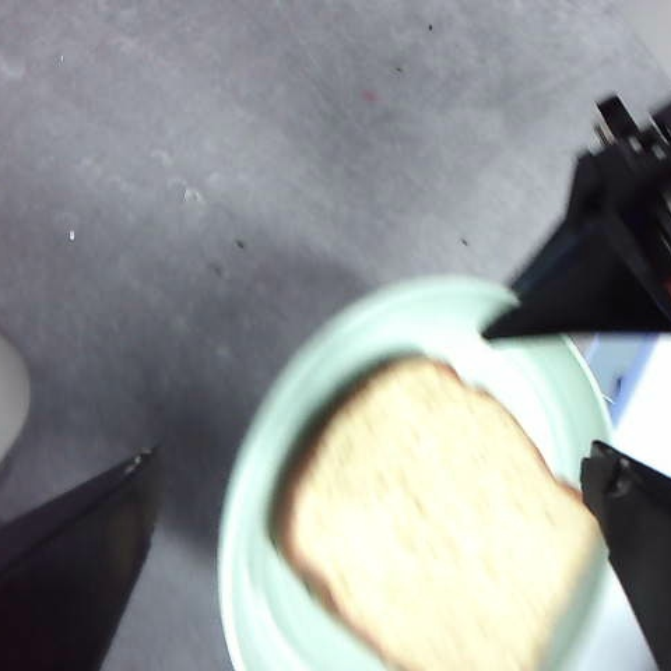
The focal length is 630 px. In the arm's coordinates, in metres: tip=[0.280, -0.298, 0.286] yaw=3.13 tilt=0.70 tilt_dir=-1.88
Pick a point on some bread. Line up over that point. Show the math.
Bread: pixel (438, 530)
Spot straight below the gripper: (316, 492)
Error right in the image ≈ 0.044 m
Error up in the image ≈ -0.012 m
Image right, in the arm's axes = (cos(yaw), sin(yaw)) = (cos(3.13), sin(3.13)) = (-1.000, 0.012)
Image up, in the arm's axes = (-sin(yaw), cos(yaw)) = (-0.012, -1.000)
Move = error right * image right + error up * image up = 0.044 * (-1.000, 0.012) + (-0.012) * (-0.012, -1.000) = (-0.044, 0.013) m
Target = tip + move = (0.280, -0.298) + (-0.044, 0.013) = (0.236, -0.285) m
Distance to move = sqrt((-0.044)^2 + 0.013^2) = 0.046 m
Already lined up (within 0.02 m)? 0.046 >= 0.02, so no
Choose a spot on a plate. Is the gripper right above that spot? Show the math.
Plate: pixel (255, 517)
Spot straight below the gripper: (316, 492)
Error right in the image ≈ -0.020 m
Error up in the image ≈ -0.008 m
Image right, in the arm's axes = (cos(yaw), sin(yaw)) = (cos(3.13), sin(3.13)) = (-1.000, 0.012)
Image up, in the arm's axes = (-sin(yaw), cos(yaw)) = (-0.012, -1.000)
Move = error right * image right + error up * image up = -0.020 * (-1.000, 0.012) + (-0.008) * (-0.012, -1.000) = (0.020, 0.008) m
Target = tip + move = (0.280, -0.298) + (0.020, 0.008) = (0.300, -0.290) m
Distance to move = sqrt(0.020^2 + 0.008^2) = 0.022 m
Lined up (within 0.02 m)? 0.022 >= 0.02, so no
